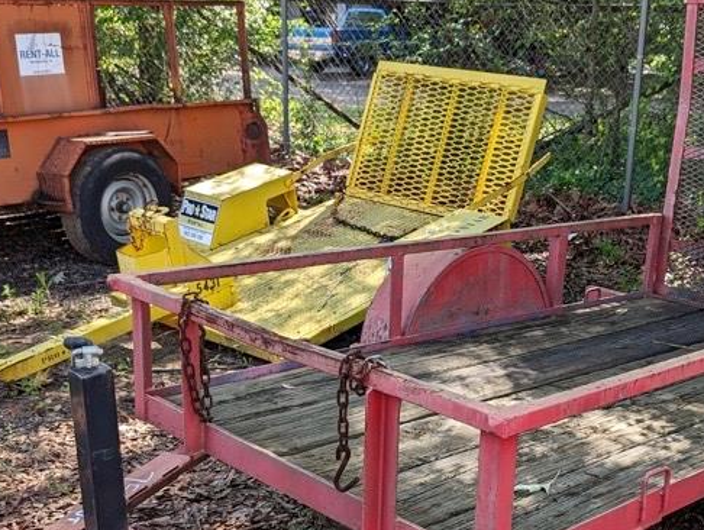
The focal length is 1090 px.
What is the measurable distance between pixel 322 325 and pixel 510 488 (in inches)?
132

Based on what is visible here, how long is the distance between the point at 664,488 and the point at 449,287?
71.4 inches

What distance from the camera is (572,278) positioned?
7565 millimetres

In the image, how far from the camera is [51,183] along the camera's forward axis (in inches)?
316

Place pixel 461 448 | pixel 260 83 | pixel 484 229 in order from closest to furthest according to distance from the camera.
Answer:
1. pixel 461 448
2. pixel 484 229
3. pixel 260 83

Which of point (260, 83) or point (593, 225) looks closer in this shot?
point (593, 225)

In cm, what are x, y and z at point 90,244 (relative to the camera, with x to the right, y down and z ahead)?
(-190, -14, 818)

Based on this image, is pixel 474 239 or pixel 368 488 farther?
pixel 474 239

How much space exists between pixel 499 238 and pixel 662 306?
1074 millimetres

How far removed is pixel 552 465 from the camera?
11.6 feet

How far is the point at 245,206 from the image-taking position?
6658 millimetres

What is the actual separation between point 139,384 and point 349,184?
3659 millimetres

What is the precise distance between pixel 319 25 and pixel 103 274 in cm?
432

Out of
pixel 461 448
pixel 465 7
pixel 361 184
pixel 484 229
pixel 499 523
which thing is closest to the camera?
pixel 499 523

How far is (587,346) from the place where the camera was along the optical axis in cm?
451

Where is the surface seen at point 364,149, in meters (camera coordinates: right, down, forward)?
(0.09, -0.74, 7.16)

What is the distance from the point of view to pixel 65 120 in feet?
26.8

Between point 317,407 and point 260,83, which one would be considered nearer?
point 317,407

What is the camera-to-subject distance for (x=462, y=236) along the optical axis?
4.61 meters

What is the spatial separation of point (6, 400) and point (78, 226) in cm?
258

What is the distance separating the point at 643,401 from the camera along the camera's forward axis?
4.12m

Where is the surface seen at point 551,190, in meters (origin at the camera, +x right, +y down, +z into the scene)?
(1.66, -0.62, 9.04)

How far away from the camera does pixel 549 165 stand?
9301 mm
